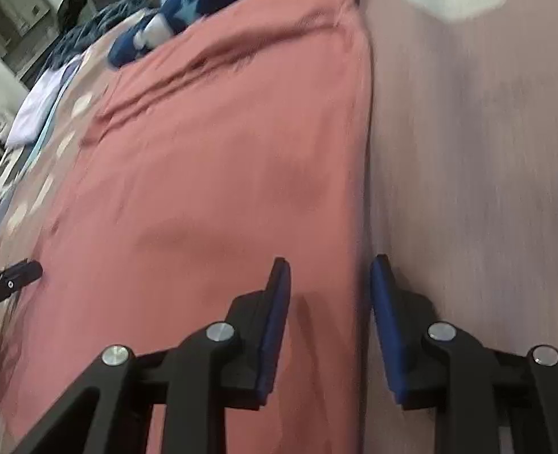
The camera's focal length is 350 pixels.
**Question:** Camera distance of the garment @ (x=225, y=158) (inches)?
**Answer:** 7.6 inches

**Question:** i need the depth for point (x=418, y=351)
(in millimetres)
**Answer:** 73 millimetres

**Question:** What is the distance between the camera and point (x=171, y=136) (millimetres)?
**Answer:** 252 millimetres

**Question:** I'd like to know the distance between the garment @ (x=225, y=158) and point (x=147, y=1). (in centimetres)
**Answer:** 123.2 centimetres

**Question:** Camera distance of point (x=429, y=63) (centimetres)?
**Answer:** 13.3 centimetres

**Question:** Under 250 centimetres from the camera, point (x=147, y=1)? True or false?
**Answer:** True

